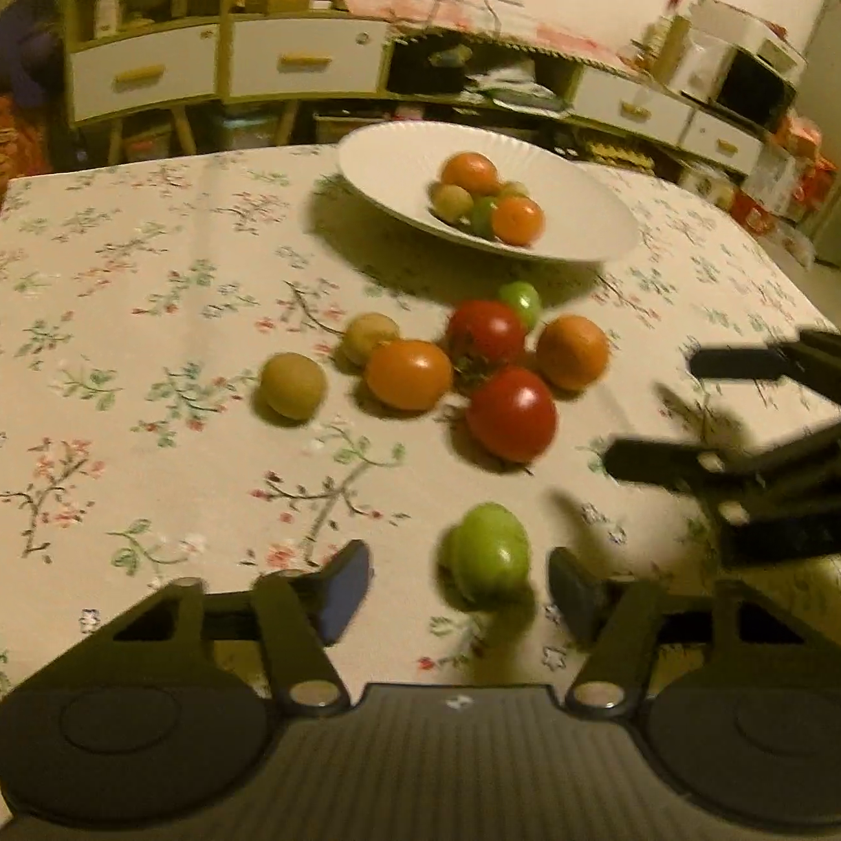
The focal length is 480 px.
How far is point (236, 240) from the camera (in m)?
0.249
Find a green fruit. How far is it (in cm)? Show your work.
Pixel: (489, 547)
Opposite edges: (473, 508), (504, 600)
Apparent size = √((504 - 473)² + (600 - 508)²) = 97 px
Real size ≈ 3.3 cm
Distance = focal length × real size / apparent size = 480 × 3.3 / 97 = 16.3 cm
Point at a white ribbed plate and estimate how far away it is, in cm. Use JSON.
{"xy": [392, 162], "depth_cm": 30.1}
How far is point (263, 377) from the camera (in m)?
0.178
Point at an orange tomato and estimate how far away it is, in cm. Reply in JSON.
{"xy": [517, 220], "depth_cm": 25.9}
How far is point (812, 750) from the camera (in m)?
0.039
